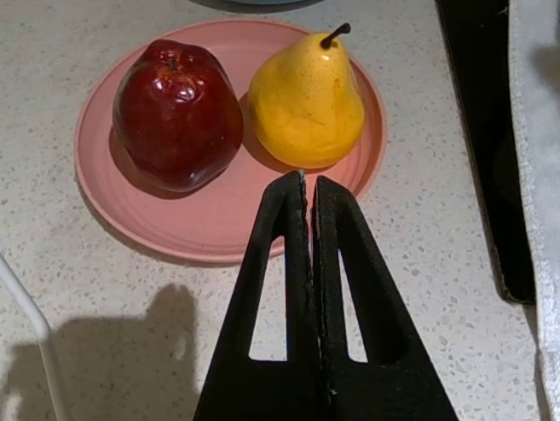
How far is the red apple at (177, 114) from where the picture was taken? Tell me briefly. I'd estimate 281 mm.
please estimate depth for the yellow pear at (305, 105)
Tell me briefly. It's 301 mm away.
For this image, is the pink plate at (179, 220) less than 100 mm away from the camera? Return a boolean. false
